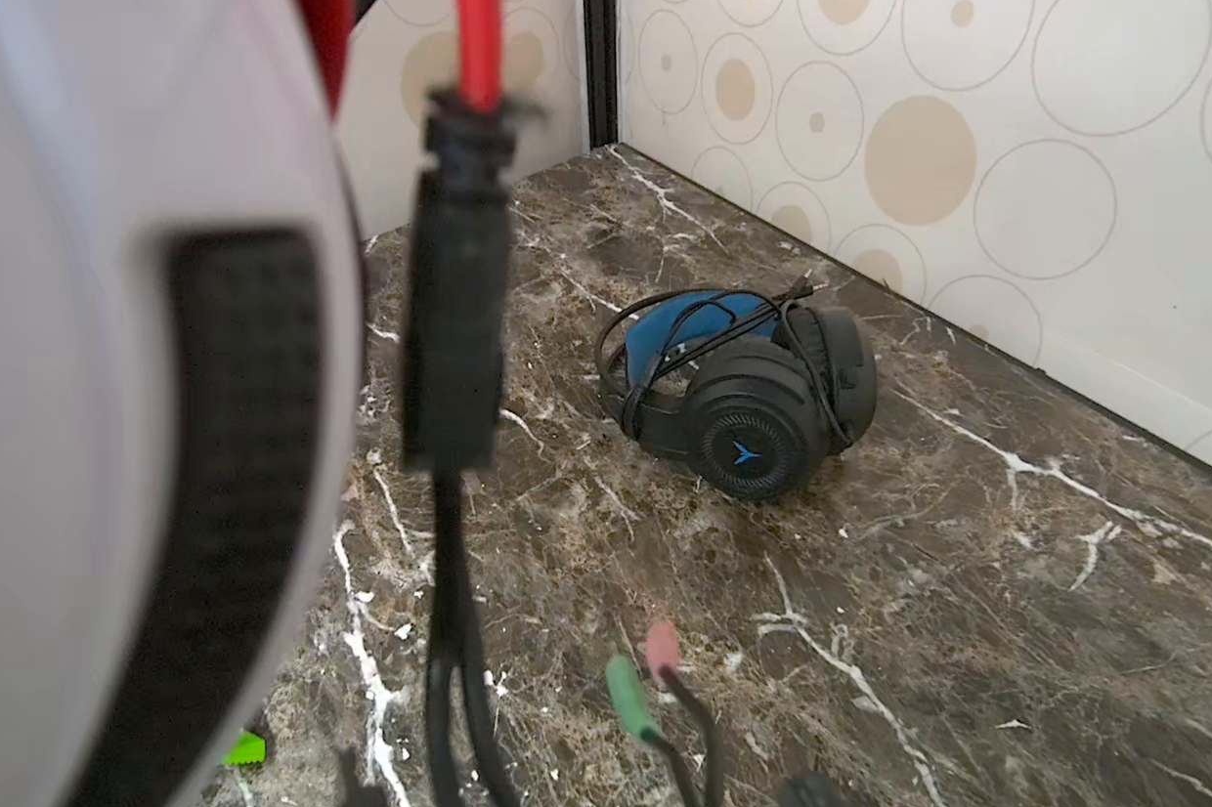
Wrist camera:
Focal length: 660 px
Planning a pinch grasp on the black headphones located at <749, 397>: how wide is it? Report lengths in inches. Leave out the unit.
8.3
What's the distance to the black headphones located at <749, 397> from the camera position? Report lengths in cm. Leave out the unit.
40.8
